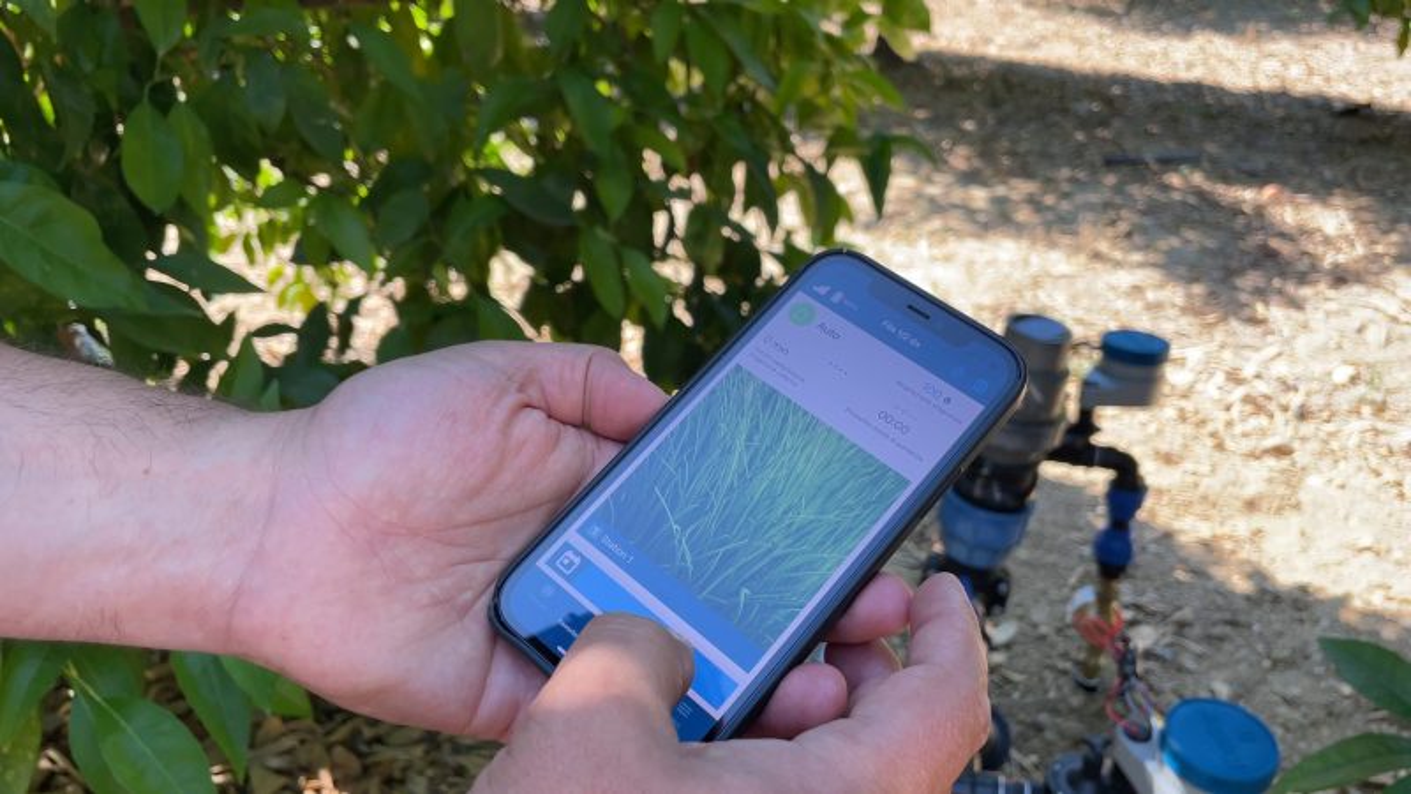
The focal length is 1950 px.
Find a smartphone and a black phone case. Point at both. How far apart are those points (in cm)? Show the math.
Smartphone: at (771, 484), depth: about 56.8 cm
Black phone case: at (859, 572), depth: about 54.6 cm
Gap in the image plane: about 3.4 cm
Depth gap = 56.8 - 54.6 = 2.2 cm
Distance = sqrt(gap in the image plane^2 + depth gap^2) = sqrt(3.4^2 + 2.2^2) = 4.0 cm
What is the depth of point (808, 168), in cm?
72.6
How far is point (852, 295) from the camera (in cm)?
58.9
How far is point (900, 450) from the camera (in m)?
0.56
